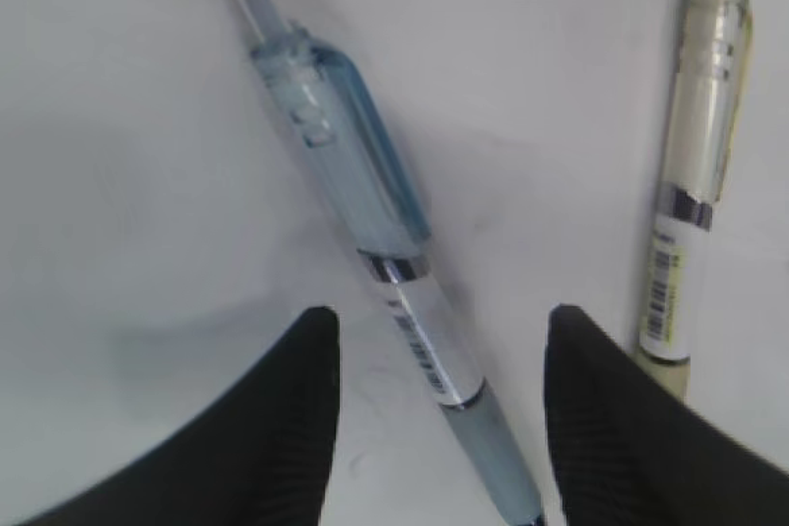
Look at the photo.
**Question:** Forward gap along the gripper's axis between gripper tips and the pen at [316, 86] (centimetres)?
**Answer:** 1.4

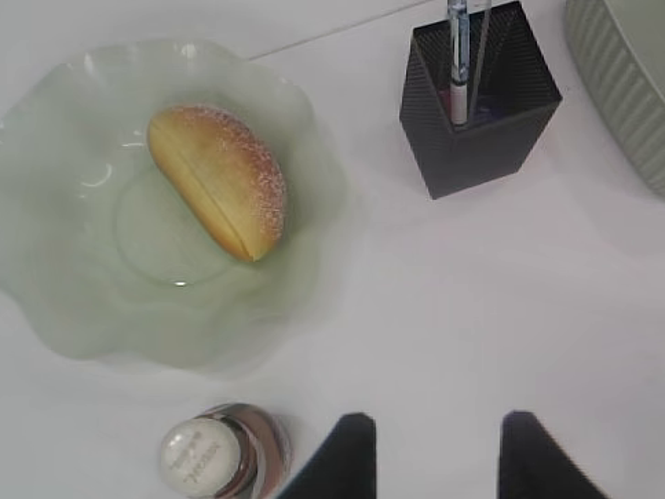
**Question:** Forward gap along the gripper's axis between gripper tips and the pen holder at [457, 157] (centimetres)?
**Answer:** 32.4

